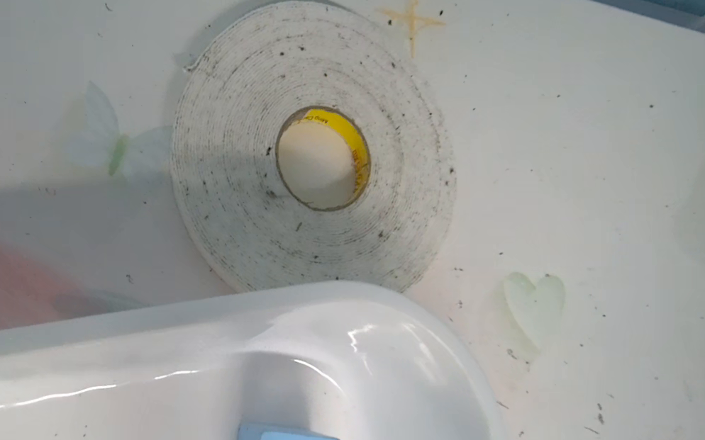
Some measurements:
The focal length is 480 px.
Q1. Could you estimate how far the spot at pixel (614, 336) is from the camera?
Options: 215.4 cm | 106.3 cm | 25.9 cm | 52.4 cm
A1. 25.9 cm

Q2. In terms of distance from the camera, does the spot at pixel (391, 382) exceed the spot at pixel (162, 356)?
Options: Yes | No
A2. Yes

Q3. Distance from camera to the spot at pixel (534, 410): does it exceed 10 cm?
Options: Yes | No
A3. Yes

Q4. Guess how far the spot at pixel (320, 421) is from the lens.
Options: 17.8 cm | 28.4 cm
A4. 17.8 cm

Q5. If you measured straight from the spot at pixel (614, 336) to the spot at pixel (320, 421) with a ruler, what would you get?
Options: 5.2 cm | 26.7 cm | 9.0 cm | 15.5 cm
A5. 15.5 cm

Q6. Which of these is closer to the viewer: the spot at pixel (8, 123) or the spot at pixel (244, 100)?
Options: the spot at pixel (244, 100) | the spot at pixel (8, 123)
A6. the spot at pixel (8, 123)

